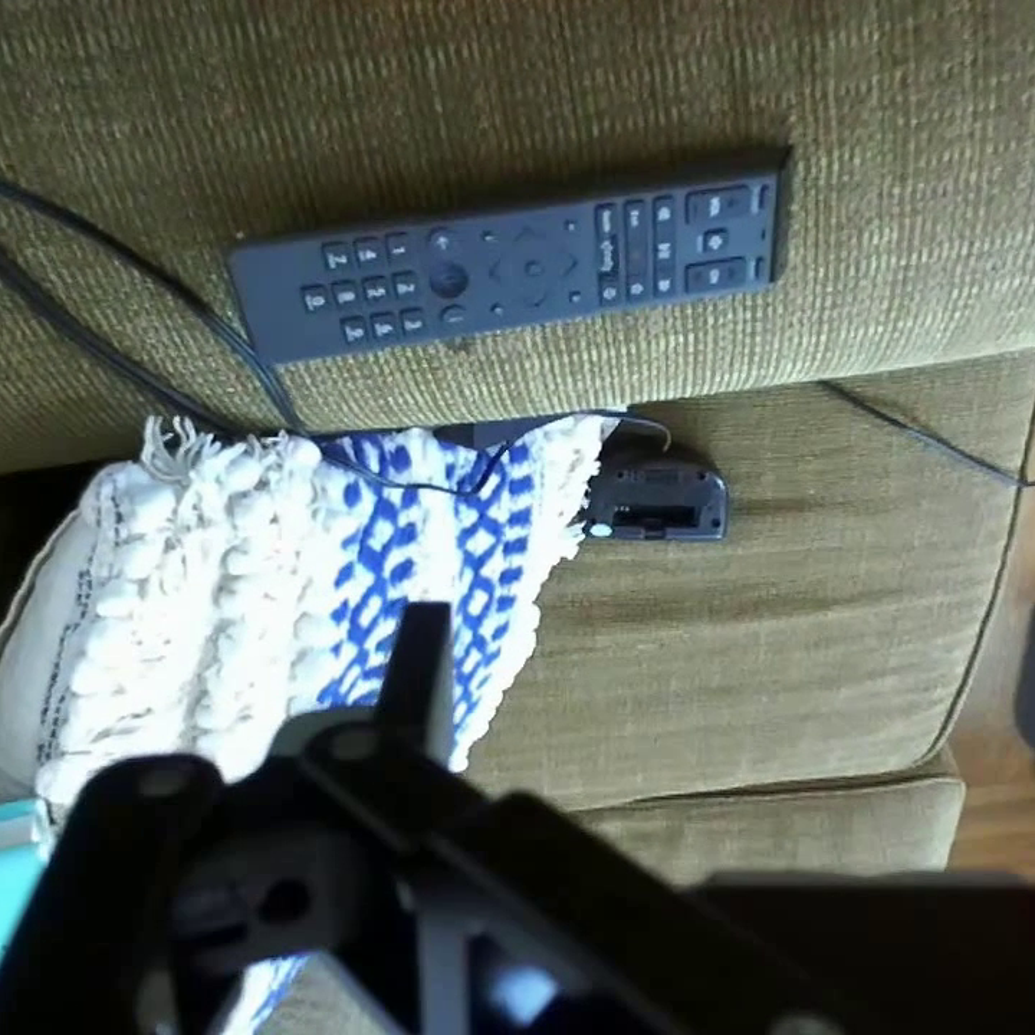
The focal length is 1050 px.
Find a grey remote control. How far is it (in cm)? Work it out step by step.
Pixel: (354, 289)
Edge pixels: (242, 312), (780, 217)
Apparent span = sqrt((780 - 242)^2 + (312 - 217)^2) = 546 px
True span ≈ 17.1 cm
Distance from the camera = focal length * true span / apparent span = 1050 * 17.1 / 546 = 32.9 cm
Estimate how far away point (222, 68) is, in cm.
31.5
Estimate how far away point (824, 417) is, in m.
0.680
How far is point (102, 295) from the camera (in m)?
0.348
